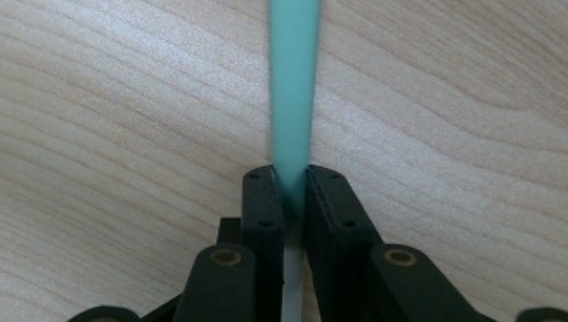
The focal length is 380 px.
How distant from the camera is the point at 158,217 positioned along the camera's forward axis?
109mm

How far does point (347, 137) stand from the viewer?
0.113 metres

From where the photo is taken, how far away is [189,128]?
0.359 feet

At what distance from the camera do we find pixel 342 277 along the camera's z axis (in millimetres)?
75

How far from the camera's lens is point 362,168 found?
114mm

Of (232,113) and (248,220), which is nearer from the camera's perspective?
(248,220)

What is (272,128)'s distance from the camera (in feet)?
0.330

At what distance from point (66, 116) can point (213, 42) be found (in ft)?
0.159

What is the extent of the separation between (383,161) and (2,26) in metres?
0.119

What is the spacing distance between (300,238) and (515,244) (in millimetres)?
69

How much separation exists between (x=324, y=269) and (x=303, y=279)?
1.9 centimetres

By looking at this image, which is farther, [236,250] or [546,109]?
[546,109]

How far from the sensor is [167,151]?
4.29 inches

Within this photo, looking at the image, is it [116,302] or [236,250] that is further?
[116,302]

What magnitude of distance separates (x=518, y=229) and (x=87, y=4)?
145 millimetres

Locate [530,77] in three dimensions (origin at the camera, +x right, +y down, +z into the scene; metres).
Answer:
(0.073, -0.025, 0.117)

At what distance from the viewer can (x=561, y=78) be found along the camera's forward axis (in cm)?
11.8

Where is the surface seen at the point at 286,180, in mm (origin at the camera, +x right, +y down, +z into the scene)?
(0, 5, 93)

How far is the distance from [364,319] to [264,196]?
0.032 meters

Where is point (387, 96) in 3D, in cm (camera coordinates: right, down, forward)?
(3.0, -1.9, 11.4)

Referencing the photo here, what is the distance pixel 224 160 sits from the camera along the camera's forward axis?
11.1 cm
